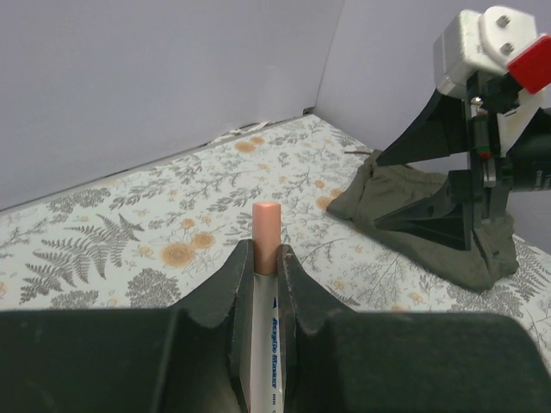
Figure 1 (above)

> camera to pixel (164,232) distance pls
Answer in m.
0.458 m
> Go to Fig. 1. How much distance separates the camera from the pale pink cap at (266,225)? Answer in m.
0.139 m
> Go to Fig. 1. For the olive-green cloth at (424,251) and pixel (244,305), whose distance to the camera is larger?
the olive-green cloth at (424,251)
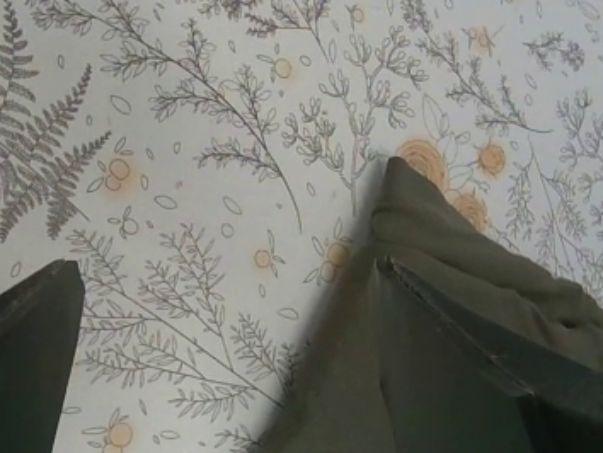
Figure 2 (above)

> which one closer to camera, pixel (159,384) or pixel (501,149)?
pixel (159,384)
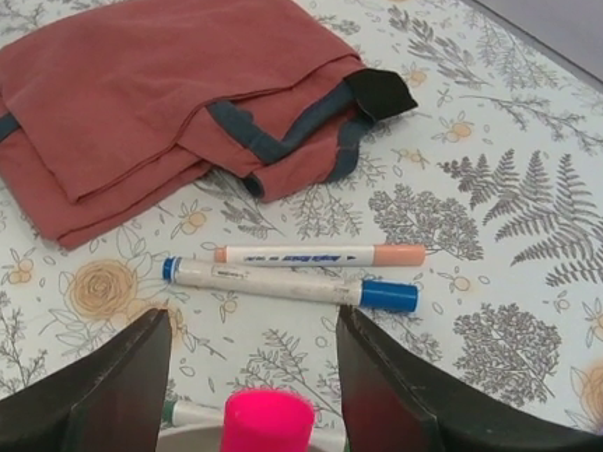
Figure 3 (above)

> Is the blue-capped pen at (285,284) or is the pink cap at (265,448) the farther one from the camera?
the blue-capped pen
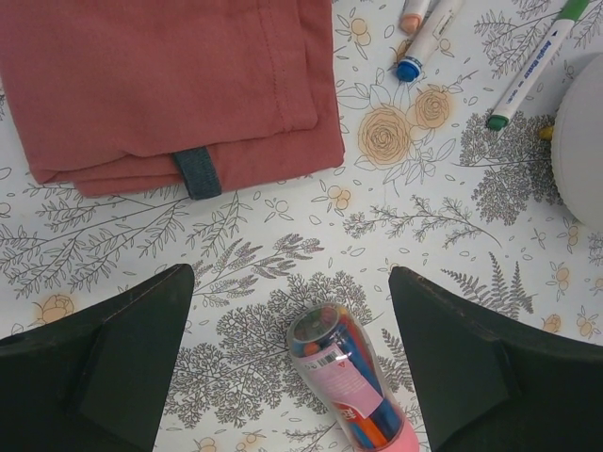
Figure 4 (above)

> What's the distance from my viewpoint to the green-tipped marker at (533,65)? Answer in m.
0.261 m
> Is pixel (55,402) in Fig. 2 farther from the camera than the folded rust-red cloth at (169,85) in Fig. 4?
no
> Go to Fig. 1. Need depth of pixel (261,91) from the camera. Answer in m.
0.709 m
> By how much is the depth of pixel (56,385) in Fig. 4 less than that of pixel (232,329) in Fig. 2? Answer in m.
0.234 m
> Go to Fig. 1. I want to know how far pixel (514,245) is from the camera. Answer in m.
0.549 m
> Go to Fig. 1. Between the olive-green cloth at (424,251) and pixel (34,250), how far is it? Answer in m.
0.518 m
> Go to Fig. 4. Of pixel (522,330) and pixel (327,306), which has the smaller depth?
pixel (522,330)
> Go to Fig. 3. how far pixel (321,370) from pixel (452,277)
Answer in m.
0.097 m
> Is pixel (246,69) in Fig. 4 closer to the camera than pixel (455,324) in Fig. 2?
no
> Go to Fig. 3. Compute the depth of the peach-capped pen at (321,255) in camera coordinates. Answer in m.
0.322 m
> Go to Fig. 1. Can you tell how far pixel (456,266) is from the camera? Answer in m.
0.487 m
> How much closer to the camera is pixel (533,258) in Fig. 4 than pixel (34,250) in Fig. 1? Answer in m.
0.105 m
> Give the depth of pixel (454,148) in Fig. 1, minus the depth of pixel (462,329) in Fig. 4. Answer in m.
0.212 m
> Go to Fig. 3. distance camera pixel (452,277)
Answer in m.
0.328 m
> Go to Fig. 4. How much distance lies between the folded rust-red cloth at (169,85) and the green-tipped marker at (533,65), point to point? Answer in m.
0.249 m
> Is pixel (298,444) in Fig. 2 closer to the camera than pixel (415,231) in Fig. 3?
yes
